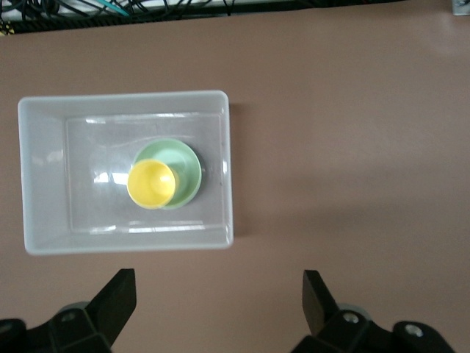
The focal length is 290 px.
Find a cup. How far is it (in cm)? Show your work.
Pixel: (151, 183)
Endpoints: (152, 159), (152, 209)
Size in the image = 209 - 159 = 50 px
Actual size ≈ 7.8 cm
Depth = focal length · actual size / size in the image = 290 · 7.8 / 50 = 45.2 cm
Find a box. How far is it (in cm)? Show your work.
Pixel: (45, 177)
Endpoints: (123, 95), (128, 251)
Size in the image = √((128 - 123)² + (251 - 95)²) = 156 px
Actual size ≈ 23.9 cm
Depth = focal length · actual size / size in the image = 290 · 23.9 / 156 = 44.4 cm
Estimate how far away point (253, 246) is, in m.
0.540
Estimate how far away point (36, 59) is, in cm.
52.8
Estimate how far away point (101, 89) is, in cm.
53.1
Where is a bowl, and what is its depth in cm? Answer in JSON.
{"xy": [187, 166], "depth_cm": 53.6}
